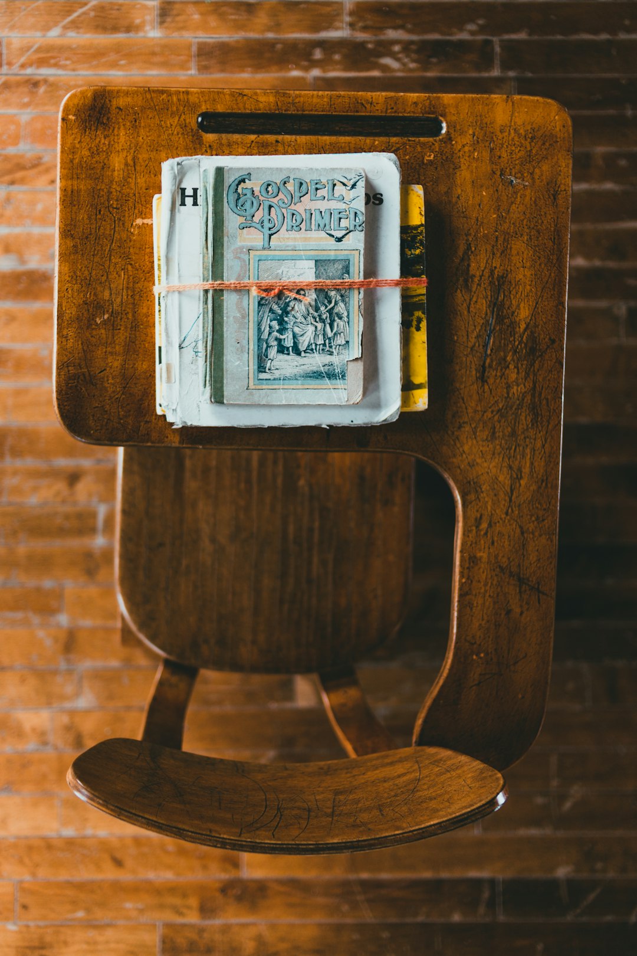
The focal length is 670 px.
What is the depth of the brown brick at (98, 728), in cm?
132.0
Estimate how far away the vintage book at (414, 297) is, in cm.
72.6
